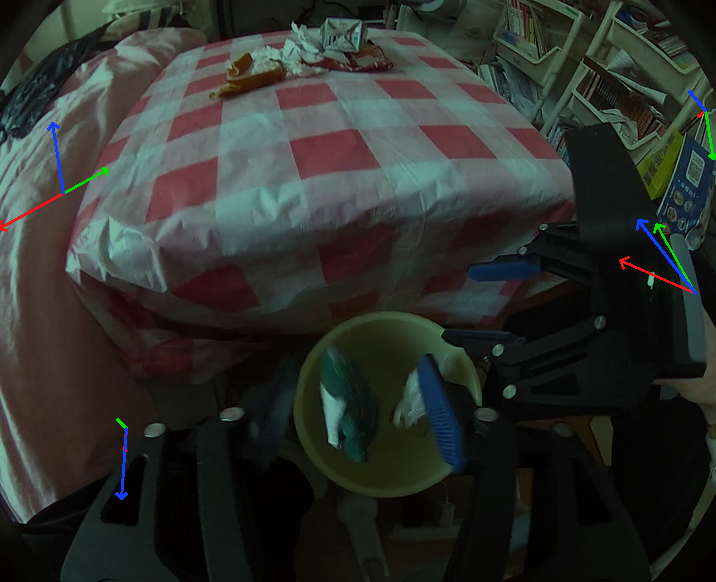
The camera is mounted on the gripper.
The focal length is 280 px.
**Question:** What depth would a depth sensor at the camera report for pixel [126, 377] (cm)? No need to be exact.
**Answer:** 18

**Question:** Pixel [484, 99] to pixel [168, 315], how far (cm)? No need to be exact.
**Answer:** 42

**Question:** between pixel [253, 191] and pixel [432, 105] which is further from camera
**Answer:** pixel [432, 105]

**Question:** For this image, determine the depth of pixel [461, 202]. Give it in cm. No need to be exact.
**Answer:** 19

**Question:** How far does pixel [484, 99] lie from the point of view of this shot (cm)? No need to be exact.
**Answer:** 26

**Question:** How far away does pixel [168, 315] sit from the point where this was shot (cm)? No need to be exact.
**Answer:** 20

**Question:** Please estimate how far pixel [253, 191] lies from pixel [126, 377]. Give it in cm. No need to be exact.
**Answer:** 21

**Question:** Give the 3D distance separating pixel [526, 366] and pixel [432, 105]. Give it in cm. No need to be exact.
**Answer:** 26

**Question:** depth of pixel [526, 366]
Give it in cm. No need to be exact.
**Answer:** 11

